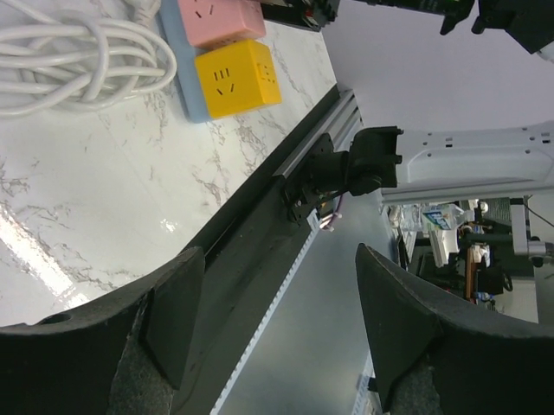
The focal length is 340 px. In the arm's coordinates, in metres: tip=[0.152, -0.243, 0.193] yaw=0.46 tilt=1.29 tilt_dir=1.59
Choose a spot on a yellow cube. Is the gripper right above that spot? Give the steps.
Yellow cube: pixel (237, 77)
Going straight down, the gripper lands at: (77, 259)
Offset right in the image ≈ 0.093 m
Offset up in the image ≈ 0.170 m
Image right, in the arm's axes = (cos(yaw), sin(yaw)) = (cos(0.46), sin(0.46)) = (0.896, 0.444)
Image up, in the arm's axes = (-sin(yaw), cos(yaw)) = (-0.444, 0.896)
Move = offset right × image right + offset up × image up = 0.093 × (0.896, 0.444) + 0.170 × (-0.444, 0.896) = (0.008, 0.194) m
Goal = tip + move = (0.152, -0.243) + (0.008, 0.194) = (0.160, -0.049) m
Distance to move = √(0.008² + 0.194²) = 0.194 m
Lined up (within 0.02 m)? 0.194 ≥ 0.02, so no
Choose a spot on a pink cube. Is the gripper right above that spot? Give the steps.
Pink cube: pixel (216, 23)
Going straight down, the gripper lands at: (77, 259)
Offset right in the image ≈ 0.066 m
Offset up in the image ≈ 0.210 m
Image right, in the arm's axes = (cos(yaw), sin(yaw)) = (cos(0.46), sin(0.46)) = (0.896, 0.444)
Image up, in the arm's axes = (-sin(yaw), cos(yaw)) = (-0.444, 0.896)
Move = offset right × image right + offset up × image up = 0.066 × (0.896, 0.444) + 0.210 × (-0.444, 0.896) = (-0.034, 0.217) m
Goal = tip + move = (0.152, -0.243) + (-0.034, 0.217) = (0.118, -0.026) m
Distance to move = √((-0.034)² + 0.217²) = 0.220 m
Lined up (within 0.02 m)? 0.220 ≥ 0.02, so no
